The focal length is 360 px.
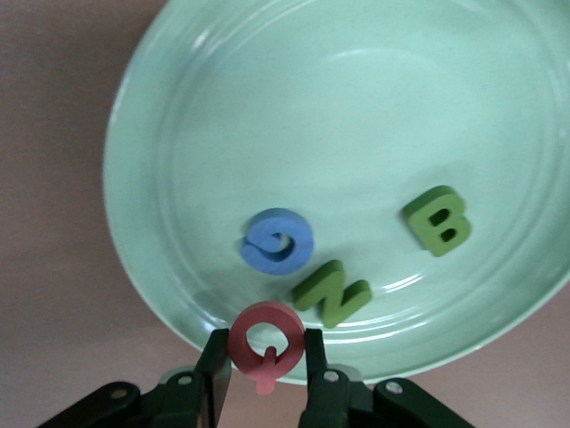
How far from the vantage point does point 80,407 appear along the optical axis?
0.102 m

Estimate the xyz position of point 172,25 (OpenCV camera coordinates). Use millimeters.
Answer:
(-32, -54, 104)

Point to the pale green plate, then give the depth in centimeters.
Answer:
[148, 270], 14.8 centimeters

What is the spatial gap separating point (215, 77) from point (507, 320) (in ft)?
0.571

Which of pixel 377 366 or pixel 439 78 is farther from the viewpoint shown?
pixel 377 366

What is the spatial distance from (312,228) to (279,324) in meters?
0.044

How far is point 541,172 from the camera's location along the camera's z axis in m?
0.151

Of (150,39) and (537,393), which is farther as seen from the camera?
(537,393)

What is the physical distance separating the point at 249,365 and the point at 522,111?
14.9 cm

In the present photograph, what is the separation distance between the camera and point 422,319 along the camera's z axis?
189mm

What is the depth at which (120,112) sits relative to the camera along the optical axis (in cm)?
11.2

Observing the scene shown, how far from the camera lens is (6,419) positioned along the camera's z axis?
0.218 meters

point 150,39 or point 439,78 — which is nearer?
point 150,39

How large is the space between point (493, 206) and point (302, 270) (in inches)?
3.66

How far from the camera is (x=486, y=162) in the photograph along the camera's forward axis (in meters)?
0.152

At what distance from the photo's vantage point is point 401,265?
0.176m

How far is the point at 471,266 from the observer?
0.580 ft

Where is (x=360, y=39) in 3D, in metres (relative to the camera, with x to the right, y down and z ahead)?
(0.026, -0.061, 0.125)
